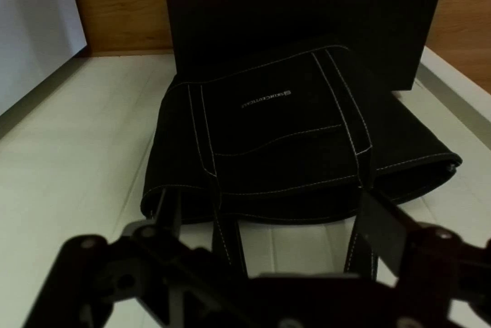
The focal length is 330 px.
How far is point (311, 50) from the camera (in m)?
0.651
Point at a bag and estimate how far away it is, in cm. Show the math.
Location: (286, 130)
Endpoints: (140, 203), (392, 95)
Apparent size = √((392 - 140)² + (203 - 95)²) = 274 px
True size ≈ 45.9 cm
Depth = focal length · true size / apparent size = 330 · 45.9 / 274 = 55.3 cm
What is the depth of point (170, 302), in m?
0.099
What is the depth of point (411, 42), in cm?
72.0
